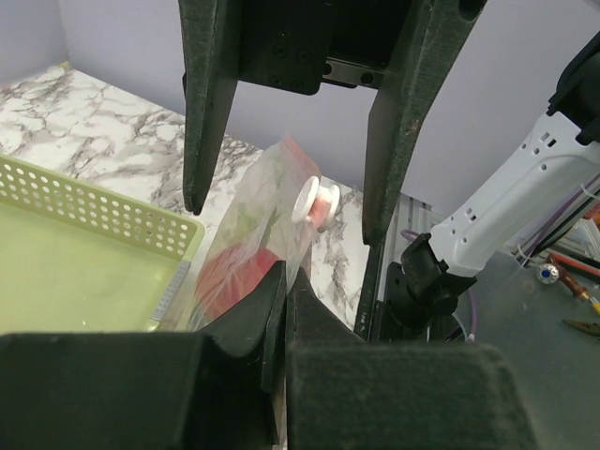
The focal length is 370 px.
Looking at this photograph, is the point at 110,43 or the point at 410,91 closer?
the point at 410,91

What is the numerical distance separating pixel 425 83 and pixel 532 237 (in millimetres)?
758

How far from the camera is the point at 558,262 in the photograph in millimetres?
761

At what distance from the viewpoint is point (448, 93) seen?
632 millimetres

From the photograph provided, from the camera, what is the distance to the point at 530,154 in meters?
0.363

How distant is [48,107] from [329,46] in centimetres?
69.1

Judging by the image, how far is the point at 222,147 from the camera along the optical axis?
2.357ft

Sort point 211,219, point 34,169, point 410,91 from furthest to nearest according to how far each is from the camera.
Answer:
point 211,219
point 34,169
point 410,91

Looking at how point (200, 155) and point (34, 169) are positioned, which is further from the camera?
point (34, 169)

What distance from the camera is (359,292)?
0.568m

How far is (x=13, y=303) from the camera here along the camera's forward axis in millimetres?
401

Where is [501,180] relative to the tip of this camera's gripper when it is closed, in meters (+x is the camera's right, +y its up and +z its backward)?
(0.219, 0.071, -0.240)

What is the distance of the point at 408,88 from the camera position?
4.46 inches

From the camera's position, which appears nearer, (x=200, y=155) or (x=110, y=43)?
(x=200, y=155)

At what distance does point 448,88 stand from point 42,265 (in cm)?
66.1

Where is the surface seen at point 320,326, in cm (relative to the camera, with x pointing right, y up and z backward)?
(0.4, -2.2, -8.4)

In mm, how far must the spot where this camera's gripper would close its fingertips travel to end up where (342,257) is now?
468

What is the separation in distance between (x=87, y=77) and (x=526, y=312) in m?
0.961

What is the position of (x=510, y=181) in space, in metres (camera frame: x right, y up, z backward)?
(0.216, 0.050, -0.379)

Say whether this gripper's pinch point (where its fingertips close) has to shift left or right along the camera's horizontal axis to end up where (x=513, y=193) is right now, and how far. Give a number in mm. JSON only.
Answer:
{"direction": "right", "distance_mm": 225}

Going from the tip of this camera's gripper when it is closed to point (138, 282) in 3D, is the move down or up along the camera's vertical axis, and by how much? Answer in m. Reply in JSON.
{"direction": "down", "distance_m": 0.049}

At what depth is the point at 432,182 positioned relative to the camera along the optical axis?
746mm

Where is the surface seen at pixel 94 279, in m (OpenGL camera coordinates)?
(-0.256, -0.062, -0.448)

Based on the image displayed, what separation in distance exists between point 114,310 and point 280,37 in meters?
0.393

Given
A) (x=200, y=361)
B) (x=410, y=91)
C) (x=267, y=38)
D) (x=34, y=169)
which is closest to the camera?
(x=200, y=361)

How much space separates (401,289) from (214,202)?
0.327 meters

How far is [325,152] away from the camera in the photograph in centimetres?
75.5
